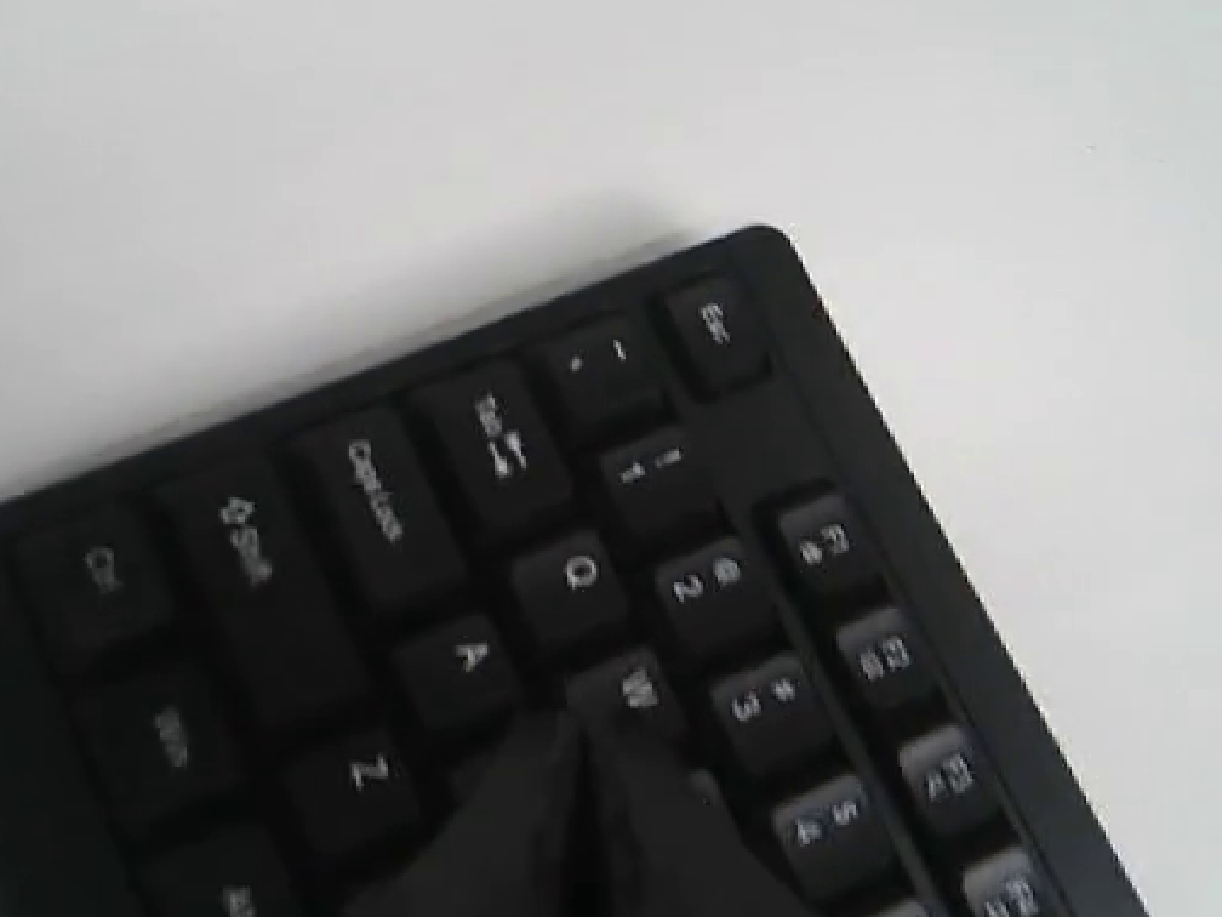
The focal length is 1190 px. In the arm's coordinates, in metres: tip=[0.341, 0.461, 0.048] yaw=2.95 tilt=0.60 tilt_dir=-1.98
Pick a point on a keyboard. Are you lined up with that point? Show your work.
Keyboard: at (224, 658)
Going straight down, the gripper lands at: (506, 842)
Error right in the picture ≈ -0.041 m
Error up in the picture ≈ 0.025 m
Picture right, in the arm's axes = (cos(yaw), sin(yaw)) = (cos(2.95), sin(2.95)) = (-0.982, 0.190)
Picture up, in the arm's axes = (-sin(yaw), cos(yaw)) = (-0.190, -0.982)
Move = error right × picture right + error up × picture up = -0.041 × (-0.982, 0.190) + 0.025 × (-0.190, -0.982) = (0.036, -0.032) m
Goal = tip + move = (0.341, 0.461) + (0.036, -0.032) = (0.377, 0.429) m
Distance to move = √(0.036² + (-0.032)²) = 0.048 m
Lined up (within 0.02 m)? 0.048 ≥ 0.02, so no
